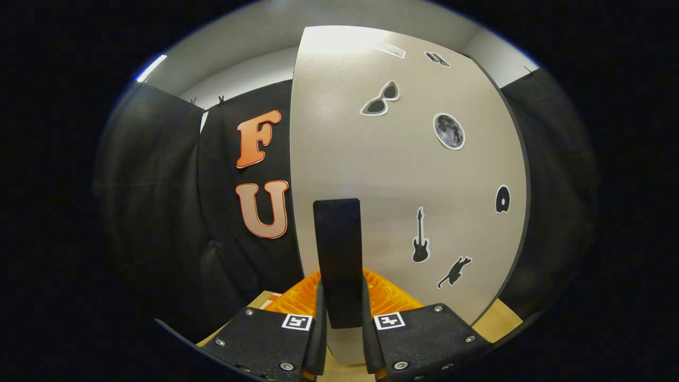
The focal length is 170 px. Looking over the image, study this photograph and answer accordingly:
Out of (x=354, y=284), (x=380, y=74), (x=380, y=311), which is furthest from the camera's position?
(x=380, y=74)

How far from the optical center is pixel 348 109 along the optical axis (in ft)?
0.494

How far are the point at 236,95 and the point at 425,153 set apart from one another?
1.231 meters

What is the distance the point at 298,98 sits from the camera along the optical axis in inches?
5.78

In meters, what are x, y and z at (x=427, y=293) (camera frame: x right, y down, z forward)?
(0.102, 0.135, 0.165)

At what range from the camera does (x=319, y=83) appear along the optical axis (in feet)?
0.480

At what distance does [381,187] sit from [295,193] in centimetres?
7.9

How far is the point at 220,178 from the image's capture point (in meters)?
0.731

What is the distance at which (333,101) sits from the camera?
0.490ft

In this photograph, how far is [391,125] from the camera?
153 mm

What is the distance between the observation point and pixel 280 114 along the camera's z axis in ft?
2.316

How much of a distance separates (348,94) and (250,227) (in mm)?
767

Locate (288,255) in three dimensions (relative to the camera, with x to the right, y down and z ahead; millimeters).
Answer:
(-244, 291, 696)

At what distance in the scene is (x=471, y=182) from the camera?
157 mm

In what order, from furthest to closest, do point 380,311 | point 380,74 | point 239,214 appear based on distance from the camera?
point 239,214 → point 380,74 → point 380,311

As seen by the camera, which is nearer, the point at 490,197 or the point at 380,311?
the point at 380,311

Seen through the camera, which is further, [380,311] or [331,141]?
[331,141]

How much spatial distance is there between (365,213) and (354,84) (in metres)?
0.156

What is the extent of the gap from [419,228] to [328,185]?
0.102 metres

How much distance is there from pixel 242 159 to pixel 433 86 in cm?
82.5

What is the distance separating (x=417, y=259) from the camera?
6.48 inches

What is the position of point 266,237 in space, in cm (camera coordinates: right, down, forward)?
(-35.0, 20.6, 70.7)
